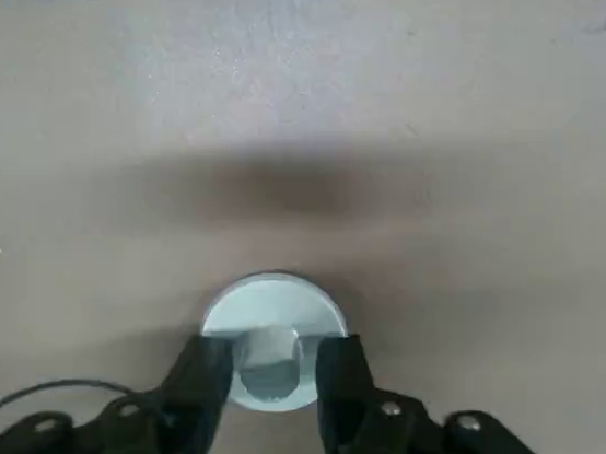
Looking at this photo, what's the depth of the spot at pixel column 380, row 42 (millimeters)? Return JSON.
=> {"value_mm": 156}
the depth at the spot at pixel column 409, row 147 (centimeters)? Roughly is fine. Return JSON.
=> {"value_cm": 16}
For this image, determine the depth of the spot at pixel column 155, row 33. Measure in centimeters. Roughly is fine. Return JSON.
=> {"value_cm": 15}
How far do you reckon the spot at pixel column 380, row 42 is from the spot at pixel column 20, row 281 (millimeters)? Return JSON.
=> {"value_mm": 172}
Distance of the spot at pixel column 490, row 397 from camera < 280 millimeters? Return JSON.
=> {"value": true}
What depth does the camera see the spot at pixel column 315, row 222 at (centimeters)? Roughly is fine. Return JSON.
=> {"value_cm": 17}
